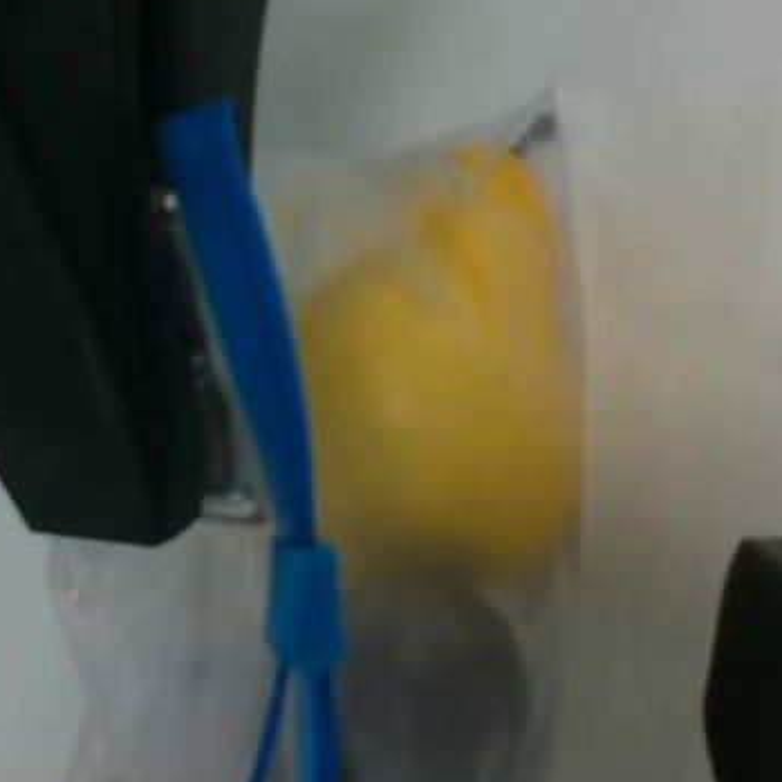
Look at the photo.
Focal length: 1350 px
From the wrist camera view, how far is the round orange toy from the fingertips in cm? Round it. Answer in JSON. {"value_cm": 9}
